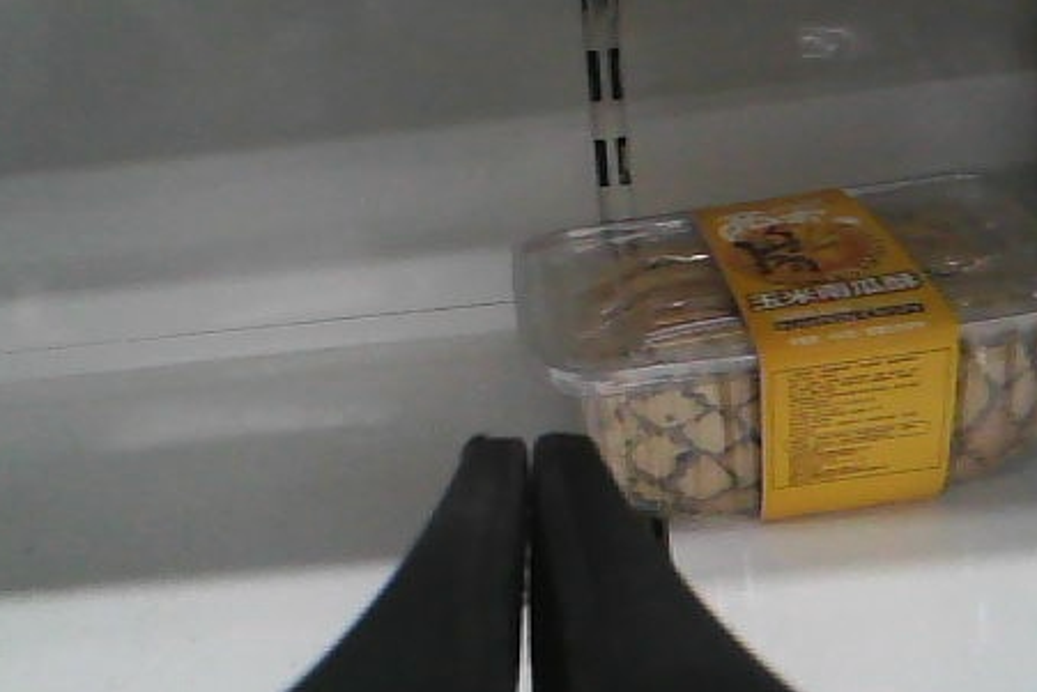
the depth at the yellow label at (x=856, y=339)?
I'd estimate 41.2 centimetres.
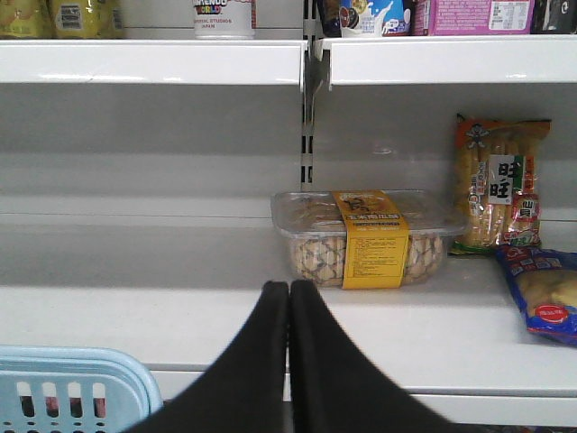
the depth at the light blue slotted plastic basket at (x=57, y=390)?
I'd estimate 31.4 centimetres.
